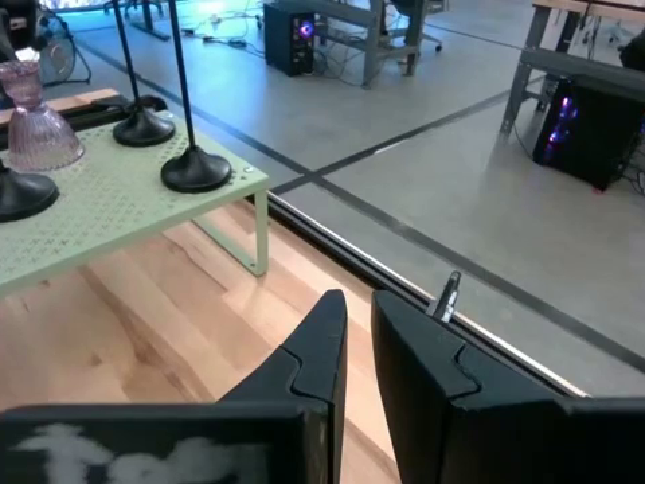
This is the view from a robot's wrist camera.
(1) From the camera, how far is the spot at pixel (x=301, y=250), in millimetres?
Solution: 565 millimetres
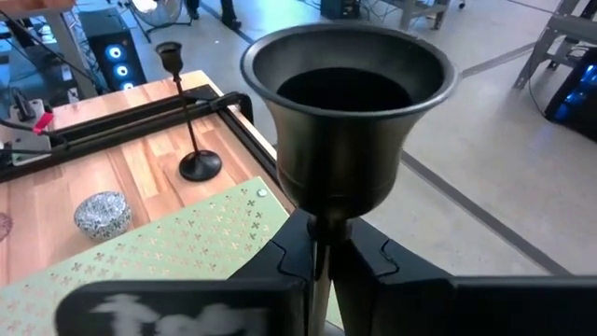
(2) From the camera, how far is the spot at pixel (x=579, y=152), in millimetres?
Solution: 1846 millimetres
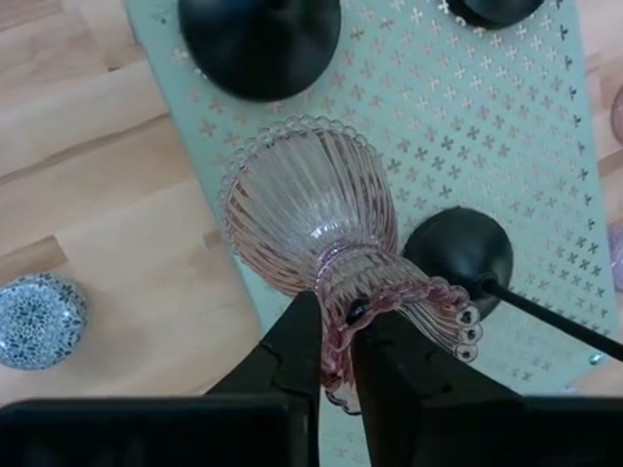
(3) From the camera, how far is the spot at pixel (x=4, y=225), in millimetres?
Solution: 287 millimetres
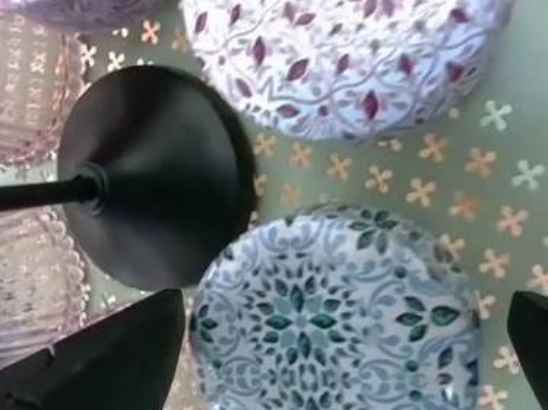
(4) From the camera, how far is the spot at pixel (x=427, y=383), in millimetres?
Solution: 82 millimetres
